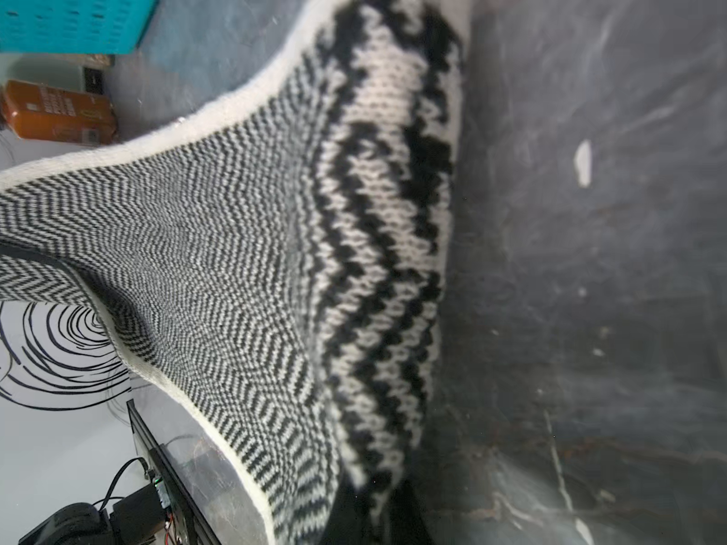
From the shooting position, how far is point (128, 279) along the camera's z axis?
9.17 inches

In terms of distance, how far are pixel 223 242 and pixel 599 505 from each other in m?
0.174

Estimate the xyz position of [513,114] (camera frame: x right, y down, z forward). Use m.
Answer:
(0.038, -0.038, 0.076)

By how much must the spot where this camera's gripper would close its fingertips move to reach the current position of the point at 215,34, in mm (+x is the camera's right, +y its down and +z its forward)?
(-88, -177, 81)

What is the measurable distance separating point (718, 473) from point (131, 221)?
0.928ft

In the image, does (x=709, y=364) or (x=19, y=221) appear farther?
(x=19, y=221)

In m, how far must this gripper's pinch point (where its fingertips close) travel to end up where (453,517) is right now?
0.048

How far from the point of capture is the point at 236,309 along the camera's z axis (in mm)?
166

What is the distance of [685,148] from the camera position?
5.7 cm

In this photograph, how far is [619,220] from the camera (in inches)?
2.58

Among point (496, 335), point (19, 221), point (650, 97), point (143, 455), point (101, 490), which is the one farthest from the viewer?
point (101, 490)

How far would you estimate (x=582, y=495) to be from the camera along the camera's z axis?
80mm

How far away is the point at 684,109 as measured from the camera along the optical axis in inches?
2.21

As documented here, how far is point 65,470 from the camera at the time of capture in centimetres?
65.3

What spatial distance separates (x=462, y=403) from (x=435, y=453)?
25 mm

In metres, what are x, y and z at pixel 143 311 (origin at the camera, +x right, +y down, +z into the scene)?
(-0.164, 0.027, 0.235)

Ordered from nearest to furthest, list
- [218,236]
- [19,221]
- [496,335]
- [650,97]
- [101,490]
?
1. [650,97]
2. [496,335]
3. [218,236]
4. [19,221]
5. [101,490]

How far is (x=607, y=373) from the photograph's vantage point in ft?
0.235

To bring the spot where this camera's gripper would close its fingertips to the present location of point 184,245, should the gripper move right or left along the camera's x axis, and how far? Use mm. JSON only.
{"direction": "left", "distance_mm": 111}

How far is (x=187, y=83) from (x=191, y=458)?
0.381 metres

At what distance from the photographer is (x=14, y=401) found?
59.3 cm

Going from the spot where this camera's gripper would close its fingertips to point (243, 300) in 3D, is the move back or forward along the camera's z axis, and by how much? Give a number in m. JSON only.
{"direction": "forward", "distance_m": 0.066}

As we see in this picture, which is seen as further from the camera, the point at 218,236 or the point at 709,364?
the point at 218,236

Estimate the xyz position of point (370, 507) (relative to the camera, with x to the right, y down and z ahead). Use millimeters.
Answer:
(2, 47, 65)

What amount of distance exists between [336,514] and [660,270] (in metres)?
0.083

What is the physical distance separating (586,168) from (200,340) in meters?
0.209

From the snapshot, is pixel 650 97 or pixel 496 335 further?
pixel 496 335
